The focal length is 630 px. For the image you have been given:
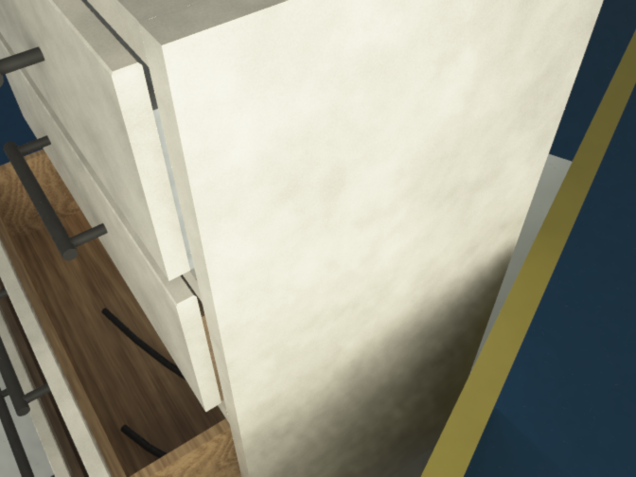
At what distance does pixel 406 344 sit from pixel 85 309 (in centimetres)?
35.0

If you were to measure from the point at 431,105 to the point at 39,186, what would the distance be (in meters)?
0.316

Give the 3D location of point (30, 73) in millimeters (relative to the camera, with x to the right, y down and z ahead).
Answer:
(-197, -113, 424)

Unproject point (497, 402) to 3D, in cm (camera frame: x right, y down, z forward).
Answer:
(46.1, 42.3, 165.3)

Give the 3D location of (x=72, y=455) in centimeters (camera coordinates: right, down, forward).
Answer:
(-23.3, 20.6, 58.9)

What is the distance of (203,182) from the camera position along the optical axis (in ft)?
0.811

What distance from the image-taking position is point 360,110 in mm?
277

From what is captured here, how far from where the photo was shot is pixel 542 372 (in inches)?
67.43

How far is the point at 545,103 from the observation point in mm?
371

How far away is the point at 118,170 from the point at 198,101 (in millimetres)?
94

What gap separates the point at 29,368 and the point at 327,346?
402 mm

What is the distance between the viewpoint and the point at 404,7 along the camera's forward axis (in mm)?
253

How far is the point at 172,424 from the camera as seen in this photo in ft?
1.848

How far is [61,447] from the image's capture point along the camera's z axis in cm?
59.5

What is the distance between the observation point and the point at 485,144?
0.360m

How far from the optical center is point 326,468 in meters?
0.552

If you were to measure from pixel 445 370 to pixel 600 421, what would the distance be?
49.25 inches
